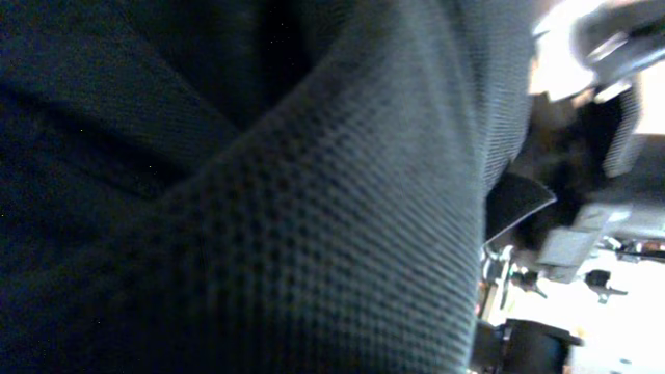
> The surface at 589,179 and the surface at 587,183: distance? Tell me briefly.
About 0.2 cm apart.
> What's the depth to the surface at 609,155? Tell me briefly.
Maybe 15.6 cm.
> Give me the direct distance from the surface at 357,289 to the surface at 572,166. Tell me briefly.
It comes to 15.6 cm.
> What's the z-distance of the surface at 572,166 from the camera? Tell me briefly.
16.2 cm or so.
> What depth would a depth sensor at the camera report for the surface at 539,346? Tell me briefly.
Around 36.9 cm.
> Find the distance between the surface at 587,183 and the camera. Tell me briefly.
Estimated at 15.6 cm.
